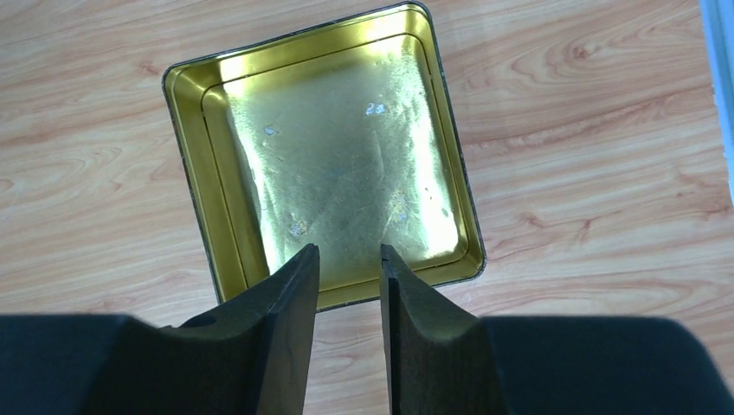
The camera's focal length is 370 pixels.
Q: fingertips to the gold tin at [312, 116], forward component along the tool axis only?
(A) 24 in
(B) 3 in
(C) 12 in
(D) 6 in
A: D
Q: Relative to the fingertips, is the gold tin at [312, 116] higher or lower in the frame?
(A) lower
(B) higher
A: B
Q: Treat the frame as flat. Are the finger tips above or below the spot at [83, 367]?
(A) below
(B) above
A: B
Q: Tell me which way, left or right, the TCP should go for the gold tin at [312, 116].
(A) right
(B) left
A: B
